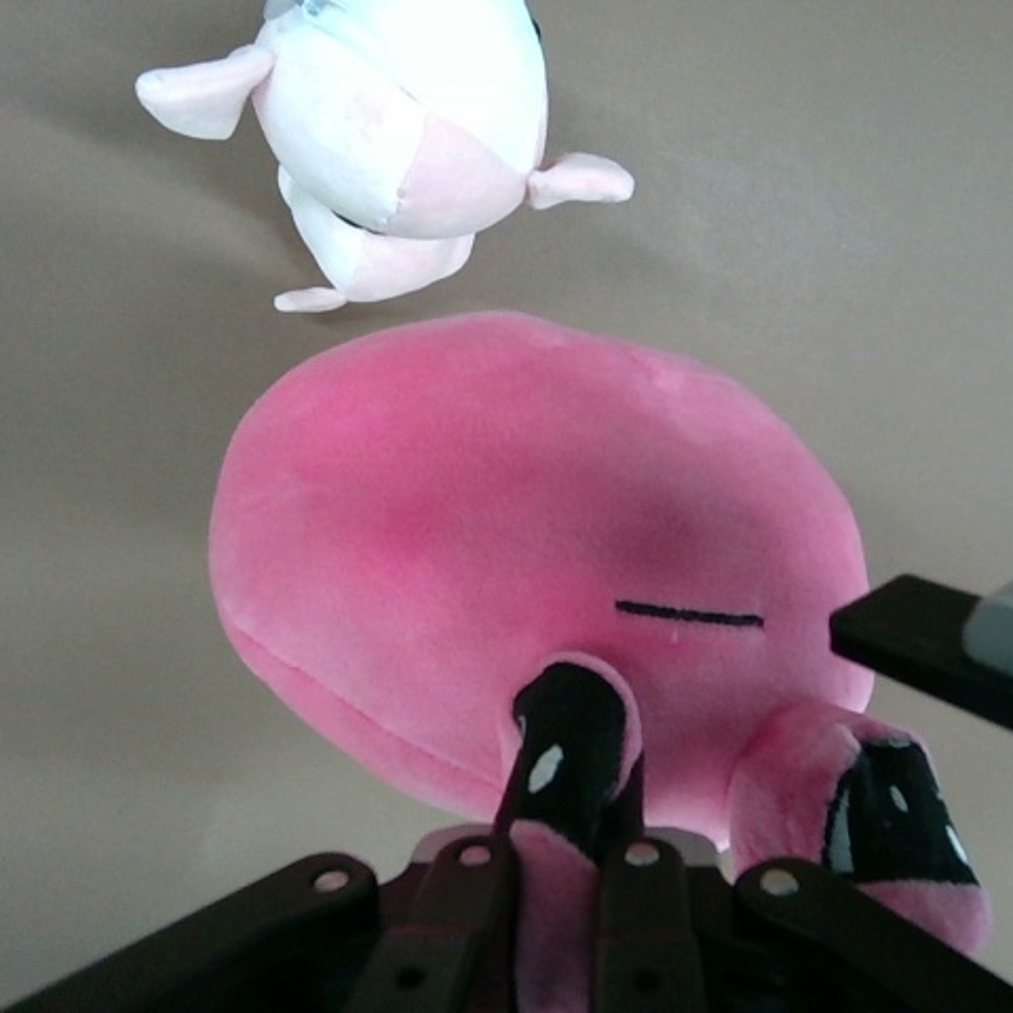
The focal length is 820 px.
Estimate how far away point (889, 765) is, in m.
0.15
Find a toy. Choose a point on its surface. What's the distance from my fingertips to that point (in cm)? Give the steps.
Where the fingertips would meet: at (577, 824), depth ≈ 16.4 cm
Toy: at (526, 553), depth ≈ 17.3 cm
Forward = object depth - fingertip depth = 17.3 - 16.4 = 0.9 cm
Right of the fingertips ≈ -1.1 cm
Down from the fingertips ≈ -5.4 cm
Straight-line distance = √(forward² + right² + down²) = √(0.9² + (-1.1)² + (-5.4)²) = 5.6 cm
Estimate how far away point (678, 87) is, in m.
0.44
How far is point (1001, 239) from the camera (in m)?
0.54
